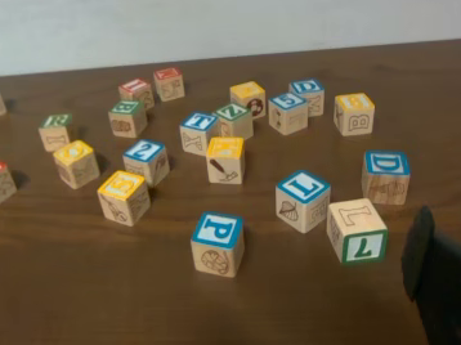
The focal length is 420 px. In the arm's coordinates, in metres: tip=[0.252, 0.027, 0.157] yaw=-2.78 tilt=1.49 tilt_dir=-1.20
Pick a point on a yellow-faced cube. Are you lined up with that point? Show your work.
Yellow-faced cube: at (122, 192)
Spot straight below the gripper: below the image
Offset right in the image ≈ -0.076 m
Offset up in the image ≈ 0.199 m
Image right, in the arm's axes = (cos(yaw), sin(yaw)) = (cos(-2.78), sin(-2.78)) = (-0.935, -0.354)
Image up, in the arm's axes = (-sin(yaw), cos(yaw)) = (0.354, -0.935)
Move = offset right × image right + offset up × image up = -0.076 × (-0.935, -0.354) + 0.199 × (0.354, -0.935) = (0.142, -0.159) m
Target = tip + move = (0.252, 0.027) + (0.142, -0.159) = (0.394, -0.132) m
Distance to move = √(0.142² + (-0.159)²) = 0.213 m
Lined up (within 0.02 m)? 0.213 ≥ 0.02, so no
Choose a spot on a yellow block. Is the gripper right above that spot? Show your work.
Yellow block: at (225, 147)
Spot straight below the gripper: below the image
Offset right in the image ≈ 0.010 m
Offset up in the image ≈ 0.245 m
Image right, in the arm's axes = (cos(yaw), sin(yaw)) = (cos(-2.78), sin(-2.78)) = (-0.935, -0.354)
Image up, in the arm's axes = (-sin(yaw), cos(yaw)) = (0.354, -0.935)
Move = offset right × image right + offset up × image up = 0.010 × (-0.935, -0.354) + 0.245 × (0.354, -0.935) = (0.077, -0.233) m
Target = tip + move = (0.252, 0.027) + (0.077, -0.233) = (0.329, -0.206) m
Distance to move = √(0.077² + (-0.233)²) = 0.245 m
Lined up (within 0.02 m)? 0.245 ≥ 0.02, so no
